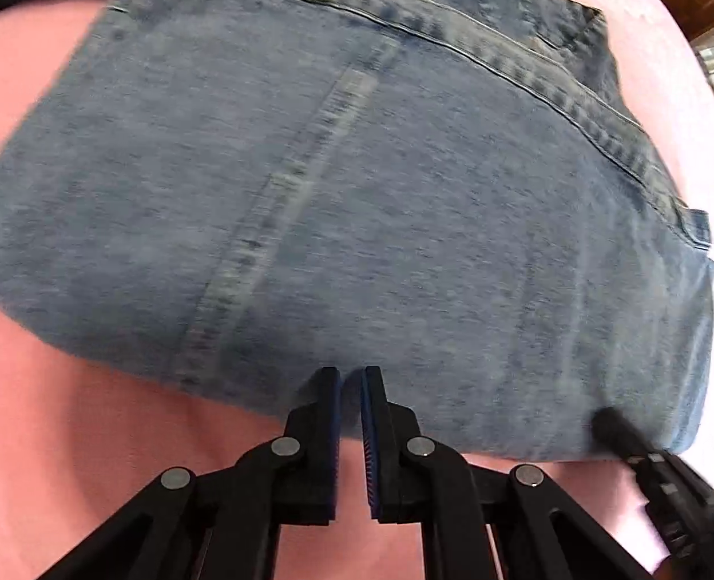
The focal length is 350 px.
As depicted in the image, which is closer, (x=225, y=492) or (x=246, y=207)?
(x=225, y=492)

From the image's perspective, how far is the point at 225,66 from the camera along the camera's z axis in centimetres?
15.9

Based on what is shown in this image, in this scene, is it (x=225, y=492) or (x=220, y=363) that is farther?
(x=220, y=363)

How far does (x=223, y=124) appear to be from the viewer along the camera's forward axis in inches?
6.10

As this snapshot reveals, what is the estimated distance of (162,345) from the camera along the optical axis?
134 millimetres

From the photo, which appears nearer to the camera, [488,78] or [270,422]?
[270,422]

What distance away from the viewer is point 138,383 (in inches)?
5.12

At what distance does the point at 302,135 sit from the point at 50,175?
0.142 metres

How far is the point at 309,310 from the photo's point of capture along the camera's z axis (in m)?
0.149

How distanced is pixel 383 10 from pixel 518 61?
106 millimetres

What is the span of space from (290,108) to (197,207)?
0.071 m

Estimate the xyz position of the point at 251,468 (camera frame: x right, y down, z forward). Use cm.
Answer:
(-2.3, 3.9, 6.8)

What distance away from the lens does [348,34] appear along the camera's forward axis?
182 mm

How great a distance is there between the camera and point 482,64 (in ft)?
0.656

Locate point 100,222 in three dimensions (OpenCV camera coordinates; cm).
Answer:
(-12.2, -3.3, 13.4)

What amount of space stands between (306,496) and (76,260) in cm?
15.0

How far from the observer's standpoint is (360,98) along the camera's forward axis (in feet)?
0.573

